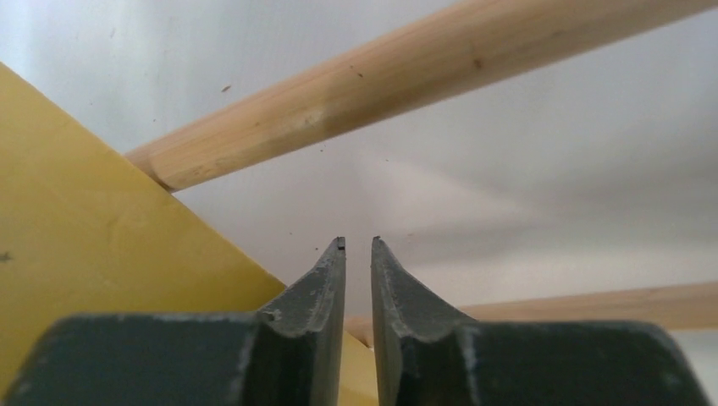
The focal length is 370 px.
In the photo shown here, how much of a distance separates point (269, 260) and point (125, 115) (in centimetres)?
17.0

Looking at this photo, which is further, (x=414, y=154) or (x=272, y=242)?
(x=272, y=242)

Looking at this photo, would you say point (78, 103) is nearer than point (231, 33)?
No

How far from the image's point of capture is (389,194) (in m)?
0.20

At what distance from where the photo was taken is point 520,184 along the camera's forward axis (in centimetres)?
17.3

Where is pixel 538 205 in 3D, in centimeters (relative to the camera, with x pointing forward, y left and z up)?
(17.0, -8.2, -0.1)

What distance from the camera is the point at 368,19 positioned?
0.20 meters

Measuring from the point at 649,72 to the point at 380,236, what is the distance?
0.14m

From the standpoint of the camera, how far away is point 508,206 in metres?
0.18

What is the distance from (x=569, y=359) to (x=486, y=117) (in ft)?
0.52

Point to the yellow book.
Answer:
(85, 228)

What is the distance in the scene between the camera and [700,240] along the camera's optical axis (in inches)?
5.78

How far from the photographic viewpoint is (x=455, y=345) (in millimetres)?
36

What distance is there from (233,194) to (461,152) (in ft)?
0.50

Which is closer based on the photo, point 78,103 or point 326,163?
point 326,163

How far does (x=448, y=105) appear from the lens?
18.2cm

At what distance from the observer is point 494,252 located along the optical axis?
181 millimetres

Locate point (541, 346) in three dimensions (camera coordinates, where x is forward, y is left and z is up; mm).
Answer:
(32, -16, -13)
